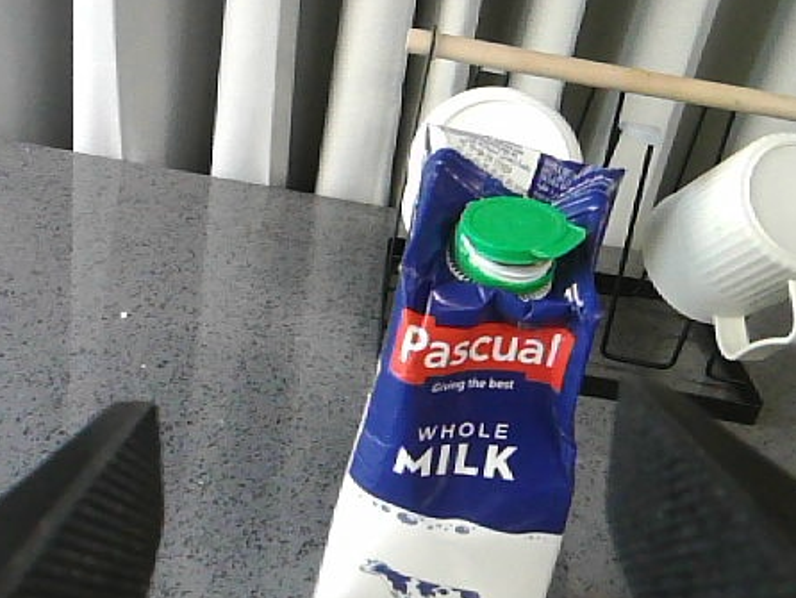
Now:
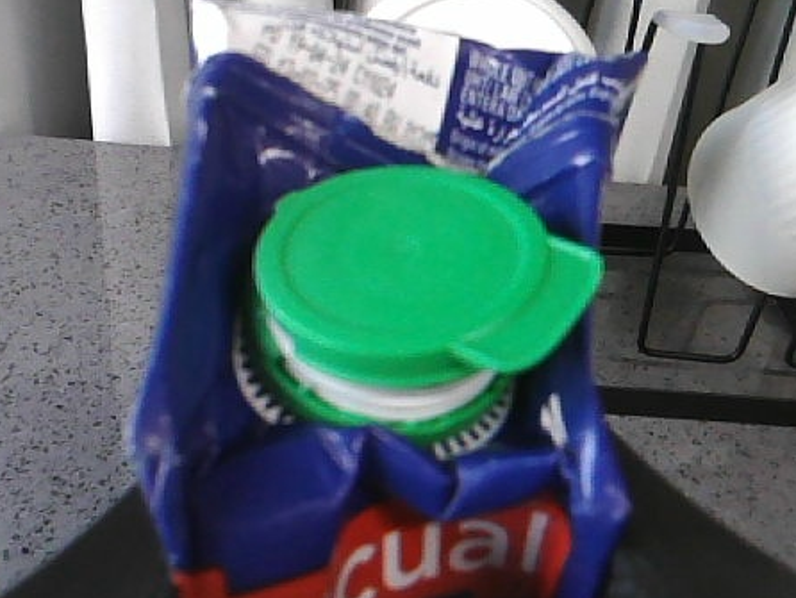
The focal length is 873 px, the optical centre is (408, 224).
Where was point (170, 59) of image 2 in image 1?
[278, 123]
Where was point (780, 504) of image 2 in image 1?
hidden
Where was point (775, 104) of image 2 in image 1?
[694, 189]
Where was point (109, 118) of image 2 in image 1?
[226, 161]
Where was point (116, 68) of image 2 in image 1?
[238, 125]
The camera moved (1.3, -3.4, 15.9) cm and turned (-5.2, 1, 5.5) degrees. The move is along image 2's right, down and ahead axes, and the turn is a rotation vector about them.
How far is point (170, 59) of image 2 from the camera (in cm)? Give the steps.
Same point in image 1: (278, 123)
Lens distortion: small
Corrected for the turn = (278, 123) rotated by (5.2, -1, -5.5) degrees = (247, 55)
Disparity in x = 247 - 170 = 77 px
Pixels from centre = 247 - 408 = -161 px
Depth = (focal length × move right - pixels from centre × move ahead) / disparity = (873 × 1.3 - (-161) × 15.9) / 77 = (1134.9 - (-2559.9)) / 77 = 3694.8 / 77 = 48.0 cm
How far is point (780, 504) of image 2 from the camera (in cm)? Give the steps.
Same point in image 1: hidden, so can't triangulate
Depth by eye ≈ 32.1 cm
